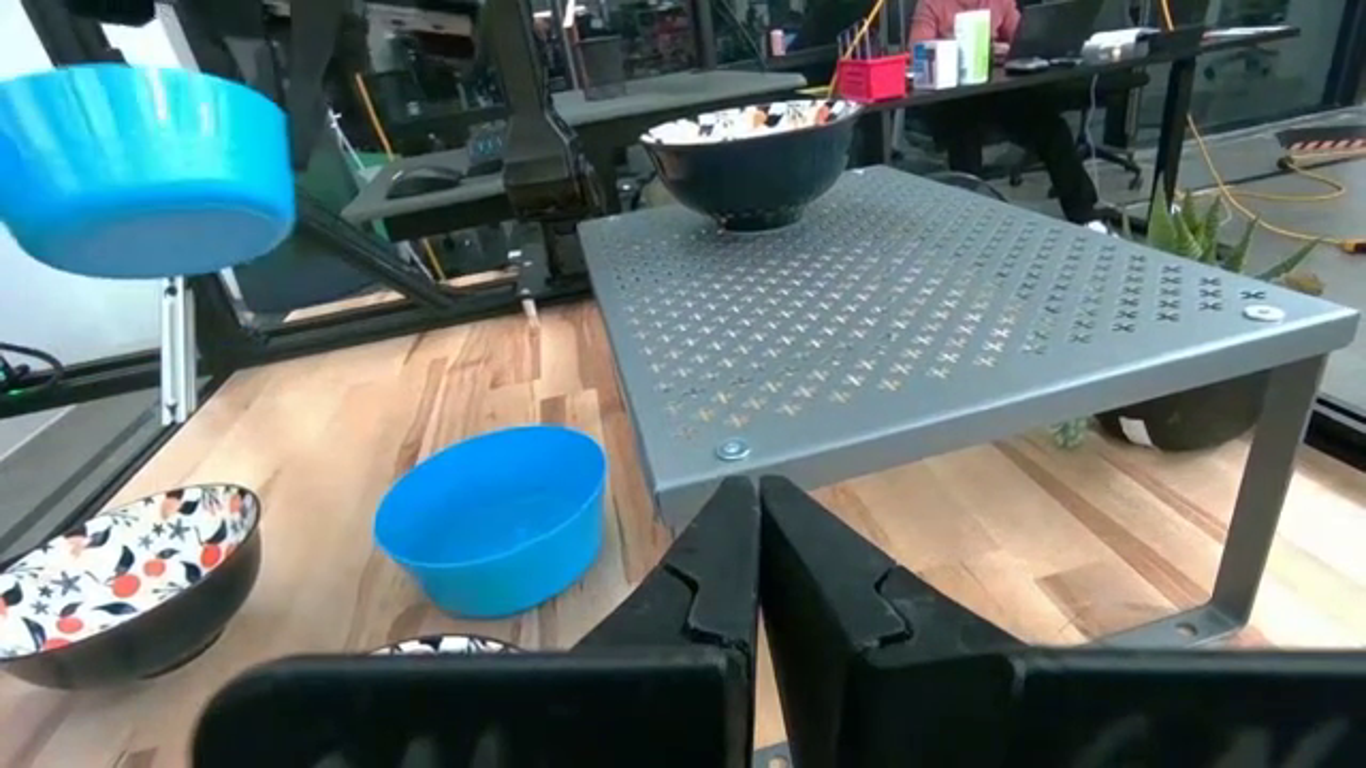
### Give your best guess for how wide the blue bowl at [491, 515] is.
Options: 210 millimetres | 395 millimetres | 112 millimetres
112 millimetres

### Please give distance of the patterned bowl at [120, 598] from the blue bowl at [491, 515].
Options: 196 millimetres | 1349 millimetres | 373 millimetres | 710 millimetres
196 millimetres

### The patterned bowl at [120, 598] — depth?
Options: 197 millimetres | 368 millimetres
368 millimetres

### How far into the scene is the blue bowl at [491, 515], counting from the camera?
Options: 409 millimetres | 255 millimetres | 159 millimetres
409 millimetres

